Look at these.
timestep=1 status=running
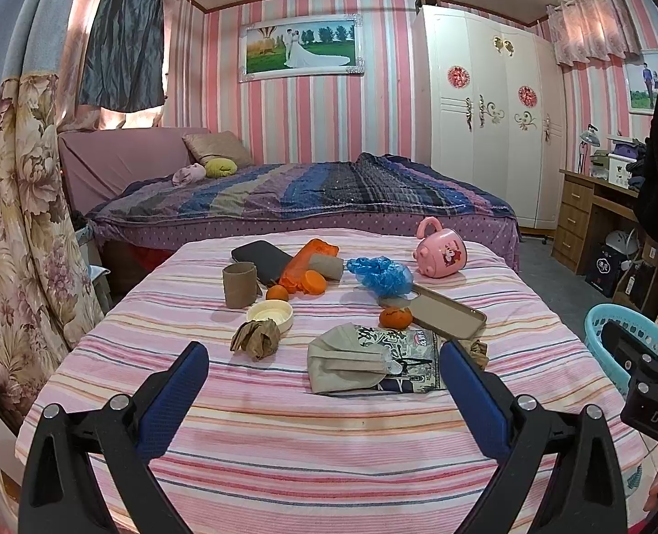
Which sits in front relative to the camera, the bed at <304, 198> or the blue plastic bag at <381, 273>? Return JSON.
{"answer": "blue plastic bag"}

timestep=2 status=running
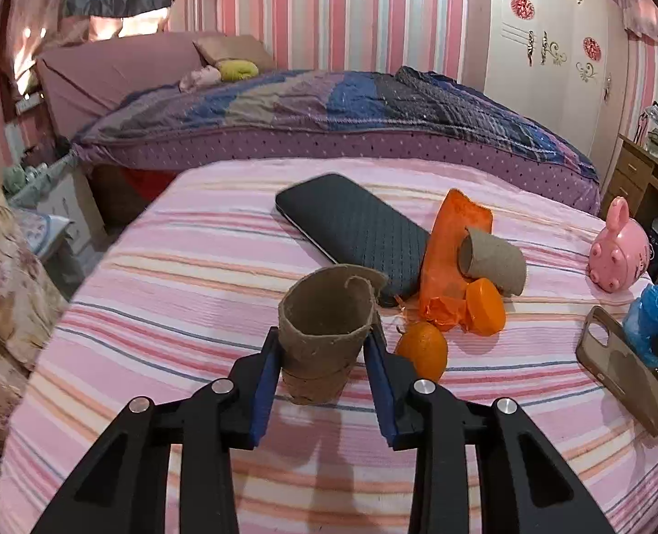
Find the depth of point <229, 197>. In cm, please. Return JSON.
{"answer_cm": 28.1}

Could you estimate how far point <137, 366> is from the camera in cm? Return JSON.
{"answer_cm": 14.1}

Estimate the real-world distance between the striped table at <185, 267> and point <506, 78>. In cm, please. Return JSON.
{"answer_cm": 234.6}

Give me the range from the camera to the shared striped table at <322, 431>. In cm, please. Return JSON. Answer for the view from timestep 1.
{"answer_cm": 21.1}

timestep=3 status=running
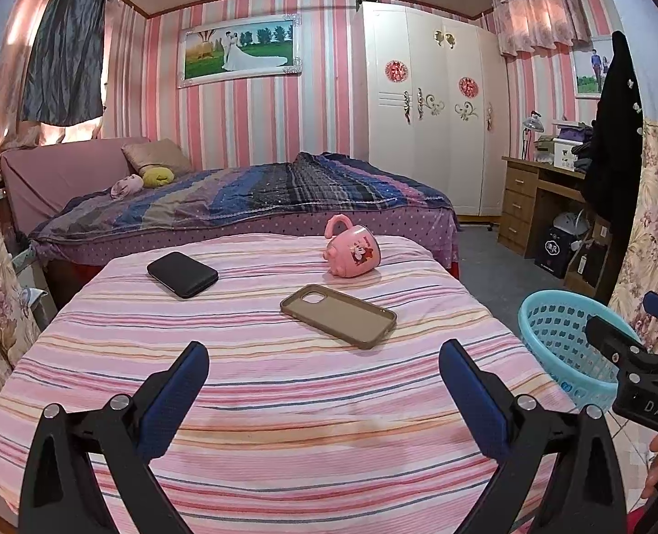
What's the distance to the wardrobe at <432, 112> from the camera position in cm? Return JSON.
{"answer_cm": 215.9}

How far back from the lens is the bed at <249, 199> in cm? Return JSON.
{"answer_cm": 105.2}

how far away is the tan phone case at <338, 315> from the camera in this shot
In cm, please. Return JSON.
{"answer_cm": 36.8}

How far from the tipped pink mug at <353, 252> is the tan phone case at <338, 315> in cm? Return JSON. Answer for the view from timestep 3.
{"answer_cm": 11.5}

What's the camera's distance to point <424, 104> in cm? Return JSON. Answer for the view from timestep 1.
{"answer_cm": 227.1}

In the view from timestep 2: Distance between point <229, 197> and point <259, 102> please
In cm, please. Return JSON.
{"answer_cm": 64.7}

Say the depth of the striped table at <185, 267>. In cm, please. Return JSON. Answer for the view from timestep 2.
{"answer_cm": 20.5}

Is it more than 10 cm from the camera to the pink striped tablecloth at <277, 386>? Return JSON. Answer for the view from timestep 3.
{"answer": true}

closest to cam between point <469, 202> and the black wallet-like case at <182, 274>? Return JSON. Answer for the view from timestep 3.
{"answer": "black wallet-like case at <182, 274>"}

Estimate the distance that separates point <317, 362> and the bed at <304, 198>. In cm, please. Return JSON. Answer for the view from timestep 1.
{"answer_cm": 90.5}

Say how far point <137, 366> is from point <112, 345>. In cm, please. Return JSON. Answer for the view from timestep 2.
{"answer_cm": 3.1}

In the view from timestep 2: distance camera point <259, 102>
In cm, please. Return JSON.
{"answer_cm": 74.9}

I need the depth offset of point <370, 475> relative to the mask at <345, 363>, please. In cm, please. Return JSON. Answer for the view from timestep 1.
{"answer_cm": -8.7}

